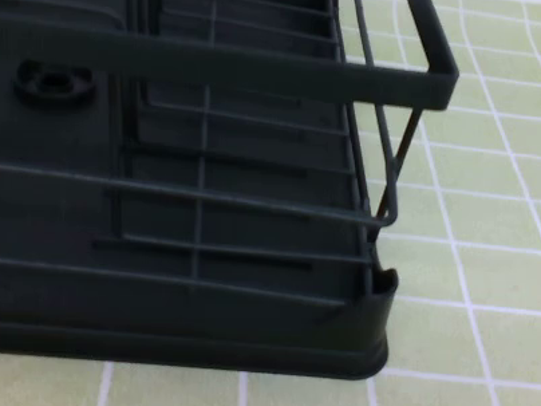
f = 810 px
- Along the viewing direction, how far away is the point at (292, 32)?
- 45.4 cm
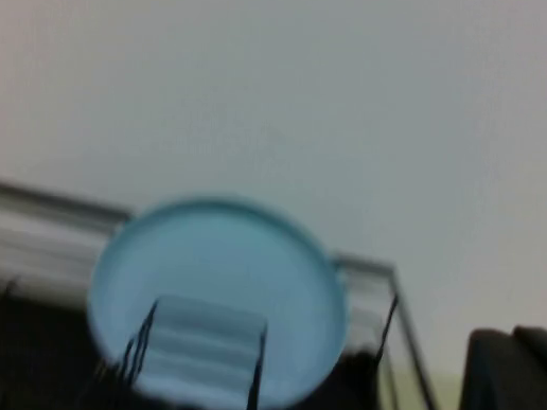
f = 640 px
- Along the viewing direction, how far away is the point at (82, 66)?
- 51.6 cm
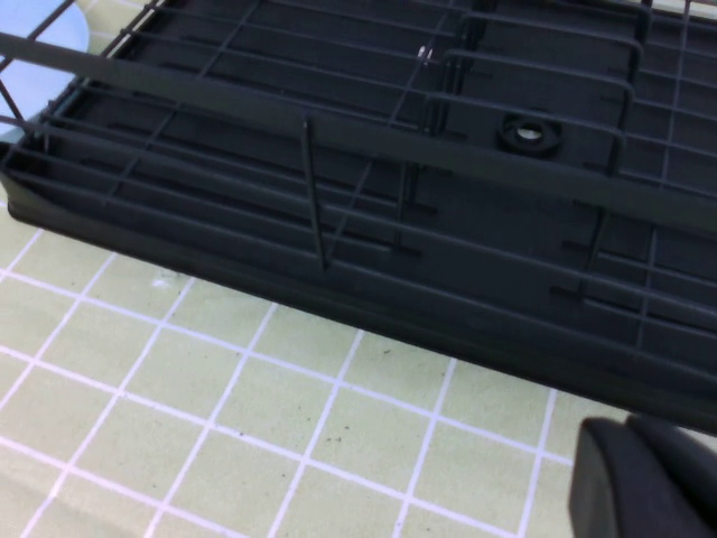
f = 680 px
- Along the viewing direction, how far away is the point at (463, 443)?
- 30.2 cm
